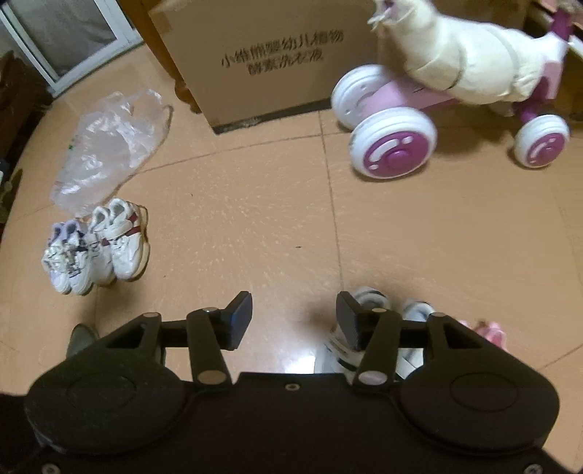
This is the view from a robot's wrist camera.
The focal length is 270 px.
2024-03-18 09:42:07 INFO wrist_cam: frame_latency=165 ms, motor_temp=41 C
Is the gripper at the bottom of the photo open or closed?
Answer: Open
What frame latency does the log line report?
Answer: 165 ms
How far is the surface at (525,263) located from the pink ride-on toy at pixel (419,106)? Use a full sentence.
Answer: The estimated distance from the pink ride-on toy at pixel (419,106) to the surface at (525,263) is 0.309 meters.
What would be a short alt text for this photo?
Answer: Gripper over shoes on a tiled floor
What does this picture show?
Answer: A black gripper reaches over a beige tiled floor with several shoes, a clear plastic bag, a cardboard box and a wheeled toy with something white draped over it.
